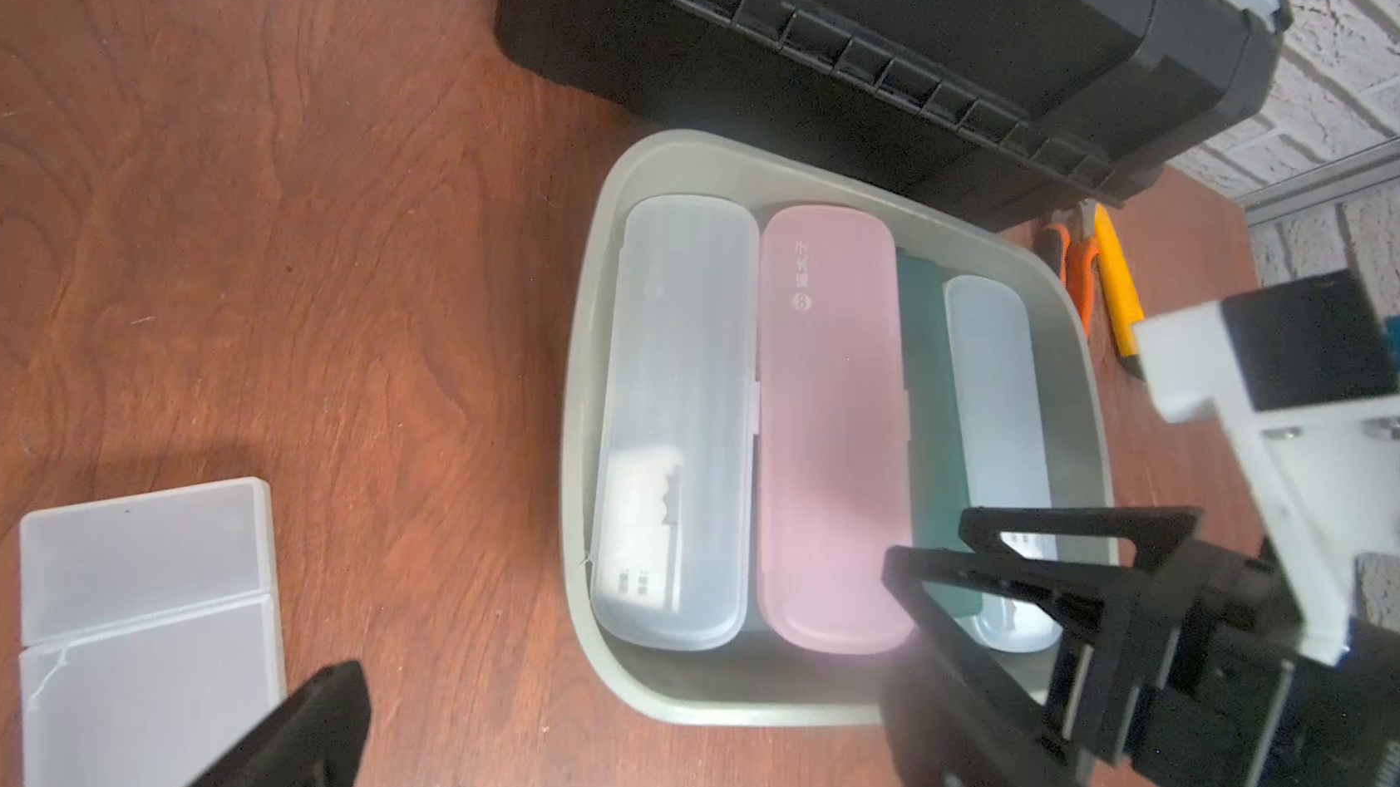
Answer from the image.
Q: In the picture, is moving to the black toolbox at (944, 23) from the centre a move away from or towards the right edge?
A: towards
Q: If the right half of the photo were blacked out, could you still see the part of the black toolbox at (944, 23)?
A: no
